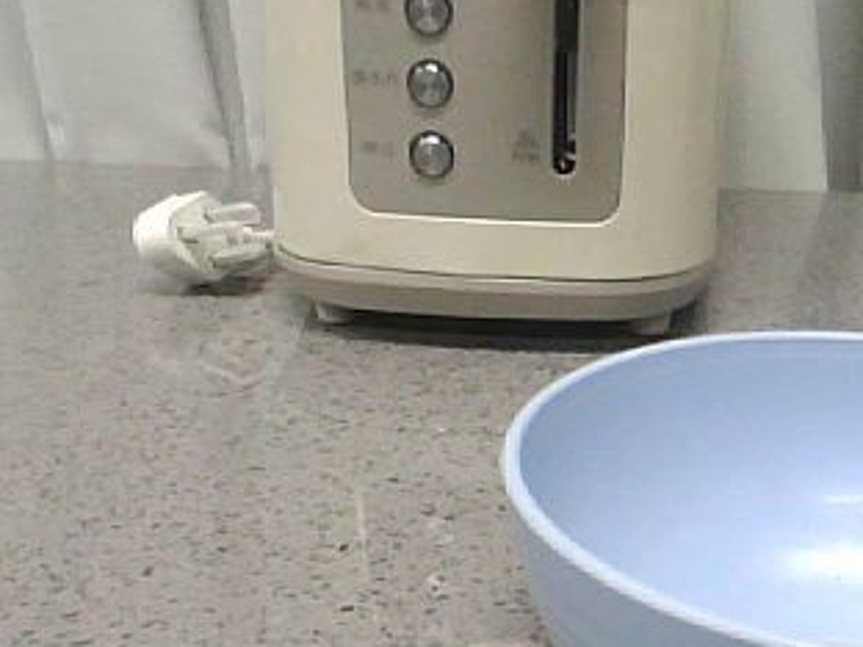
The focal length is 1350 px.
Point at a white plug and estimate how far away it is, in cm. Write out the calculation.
Position in the image: (197, 236)
Opposite edges: (203, 192), (203, 280)
Span in pixels = 280 - 192 = 88 px
True span ≈ 3.3 cm
Distance = focal length * true span / span in pixels = 1350 * 3.3 / 88 = 50.6 cm
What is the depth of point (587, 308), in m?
0.43
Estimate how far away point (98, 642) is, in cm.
27.8
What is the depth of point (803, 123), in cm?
66.7
